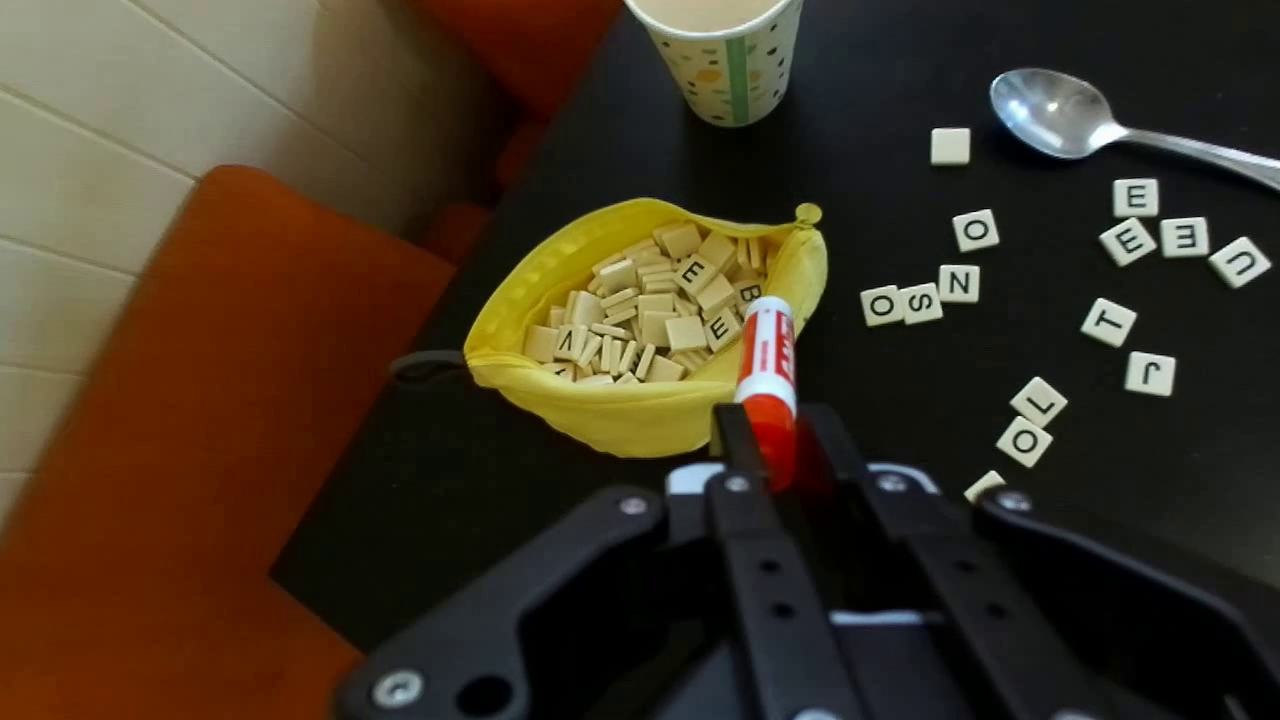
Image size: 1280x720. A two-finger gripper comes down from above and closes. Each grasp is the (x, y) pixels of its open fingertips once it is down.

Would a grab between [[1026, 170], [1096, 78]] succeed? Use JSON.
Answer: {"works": true}

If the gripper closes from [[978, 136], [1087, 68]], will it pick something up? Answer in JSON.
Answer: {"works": true}

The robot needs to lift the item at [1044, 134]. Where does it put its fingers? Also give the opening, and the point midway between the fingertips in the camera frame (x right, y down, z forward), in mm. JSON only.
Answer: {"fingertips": [[963, 125], [1127, 83]], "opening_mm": 80, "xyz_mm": [206, -134, 380]}

